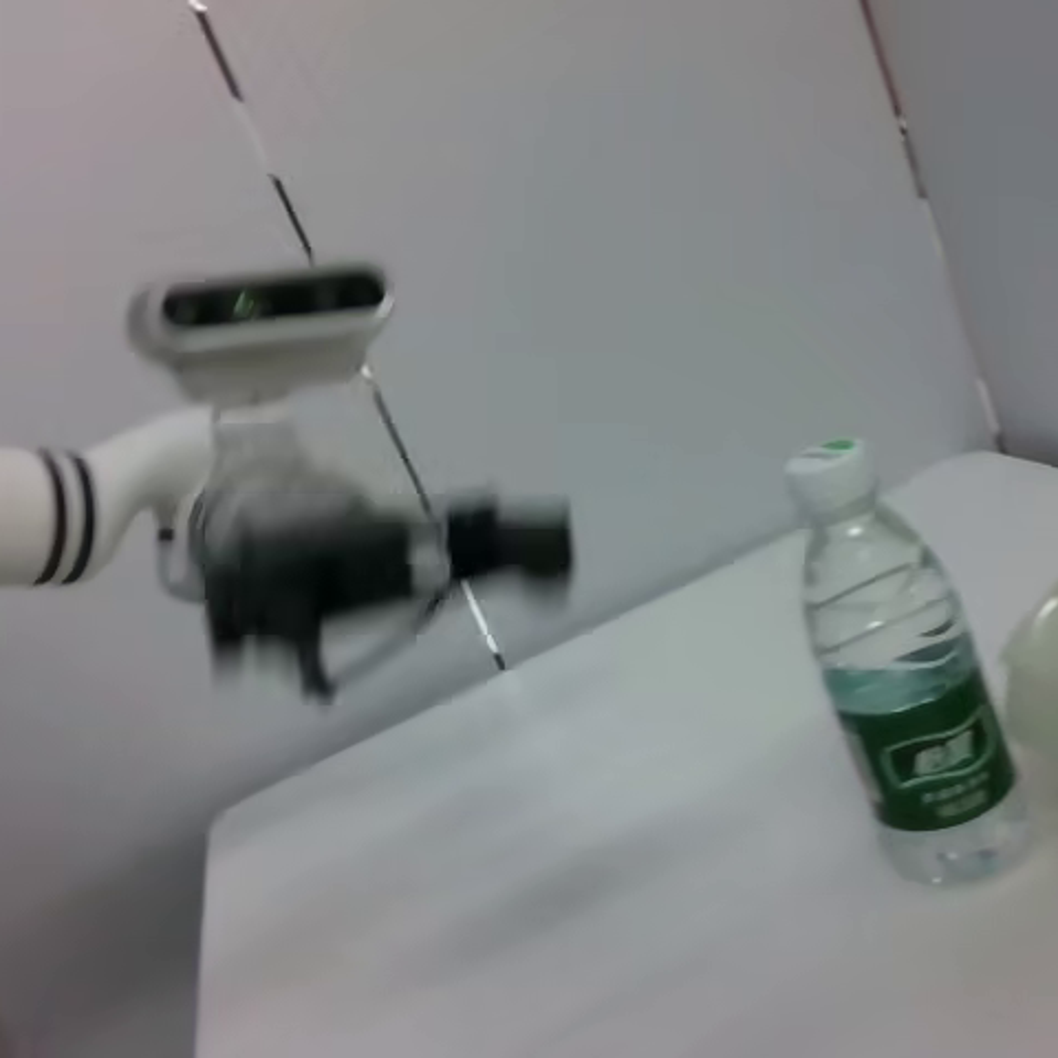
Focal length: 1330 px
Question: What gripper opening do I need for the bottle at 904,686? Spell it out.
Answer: fifty-nine millimetres

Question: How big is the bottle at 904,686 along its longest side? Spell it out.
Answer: one hundred eighty-two millimetres

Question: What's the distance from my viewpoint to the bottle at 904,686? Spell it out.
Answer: four hundred ninety-seven millimetres

